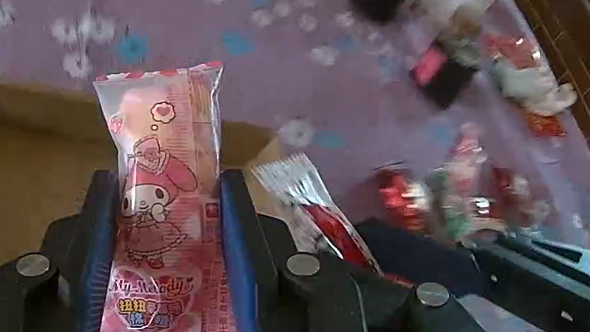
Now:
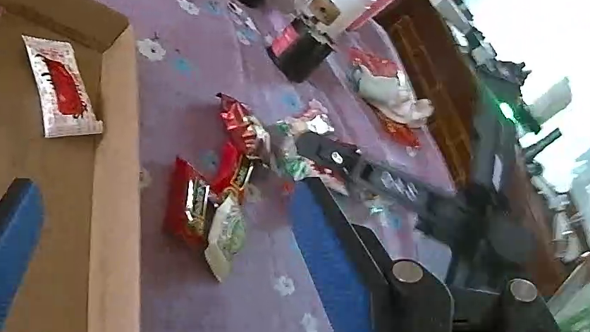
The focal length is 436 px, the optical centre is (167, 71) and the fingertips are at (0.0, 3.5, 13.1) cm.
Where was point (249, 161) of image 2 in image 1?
[415, 240]
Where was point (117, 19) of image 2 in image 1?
[258, 134]
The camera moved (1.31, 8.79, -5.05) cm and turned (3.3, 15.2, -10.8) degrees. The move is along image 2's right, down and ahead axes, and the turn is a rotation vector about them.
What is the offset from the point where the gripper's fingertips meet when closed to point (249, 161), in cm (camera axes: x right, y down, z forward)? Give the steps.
Same point in image 1: (415, 240)
Lens distortion: too large to triangulate
Estimated depth ≈ 33.2 cm
Right of the camera ≈ 6.4 cm
Down from the camera ≈ 7.0 cm
Offset = (right, down, depth) - fingertips = (6.4, 7.0, 33.2) - (0.0, 3.5, 13.1) = (6.4, 3.5, 20.1) cm
If I closed now, would that point be between the fingertips? no
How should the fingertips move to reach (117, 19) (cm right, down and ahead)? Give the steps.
Same point in image 1: (258, 134)
Lens distortion: small
With the camera's turn undone = (258, 134) rotated by (-3.3, -15.2, 10.8) degrees = (126, 164)
Parallax in y = 164 - 19 = 145 px
Pixels from centre = 164 - 71 = 93 px
Depth = (focal length × move down - pixels from centre × move ahead) / parallax = (436 × 8.79 - 93 × (-5.05)) / 145 = (3832.44 - (-469.65)) / 145 = 4302.09 / 145 = 29.7 cm
Right of the camera = (x - centre x) × depth / focal length = (117 - 167) × 29.7 / 436 = -3.4 cm
Down from the camera = (y - centre y) × depth / focal length = (19 - 71) × 29.7 / 436 = -3.5 cm
Offset = (right, down, depth) - fingertips = (-3.4, -3.5, 29.7) - (0.0, 3.5, 13.1) = (-3.4, -7.0, 16.6) cm
If I closed now, would that point be between the fingertips? no
